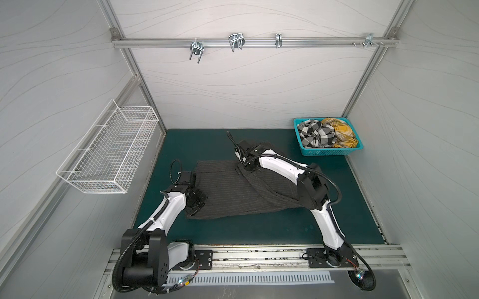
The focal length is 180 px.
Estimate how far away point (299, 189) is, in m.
0.568
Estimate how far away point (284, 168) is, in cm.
63.0
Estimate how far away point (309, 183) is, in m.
0.553
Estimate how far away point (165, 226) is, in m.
0.469
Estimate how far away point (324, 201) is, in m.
0.613
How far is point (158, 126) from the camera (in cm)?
121.0
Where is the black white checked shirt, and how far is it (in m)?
(313, 133), 1.119 m
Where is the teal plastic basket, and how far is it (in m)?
(306, 151), 1.065 m
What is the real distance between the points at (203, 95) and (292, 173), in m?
0.730
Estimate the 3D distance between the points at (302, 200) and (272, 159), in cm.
17.2
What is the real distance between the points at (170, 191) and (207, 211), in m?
0.315
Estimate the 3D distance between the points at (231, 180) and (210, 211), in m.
0.198
